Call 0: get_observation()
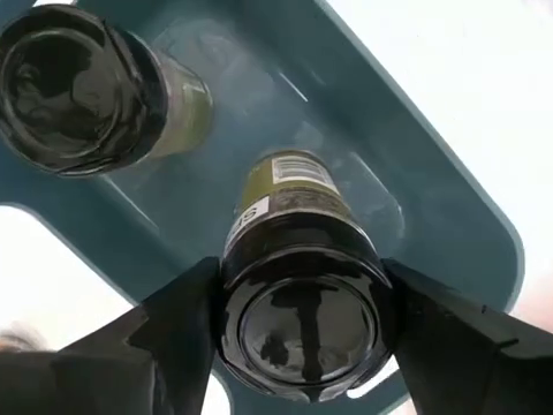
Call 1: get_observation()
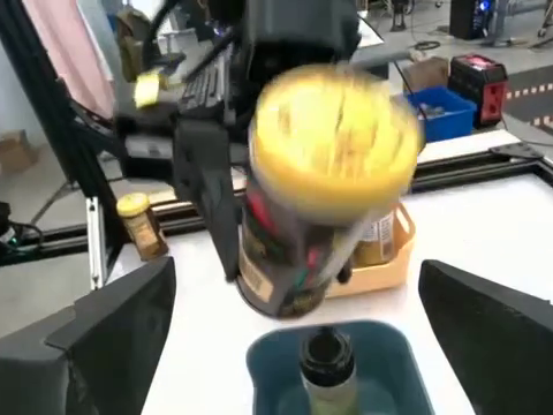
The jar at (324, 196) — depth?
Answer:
0.103 metres
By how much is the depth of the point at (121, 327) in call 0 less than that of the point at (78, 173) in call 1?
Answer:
0.513 metres
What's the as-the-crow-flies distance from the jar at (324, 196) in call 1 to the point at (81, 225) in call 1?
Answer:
0.720 metres
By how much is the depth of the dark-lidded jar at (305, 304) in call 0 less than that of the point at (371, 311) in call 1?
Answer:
0.378 metres
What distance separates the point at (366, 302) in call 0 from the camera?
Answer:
0.084 metres
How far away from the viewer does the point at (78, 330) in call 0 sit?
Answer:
0.237 metres
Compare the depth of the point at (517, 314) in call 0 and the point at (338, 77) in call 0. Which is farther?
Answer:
the point at (517, 314) in call 0
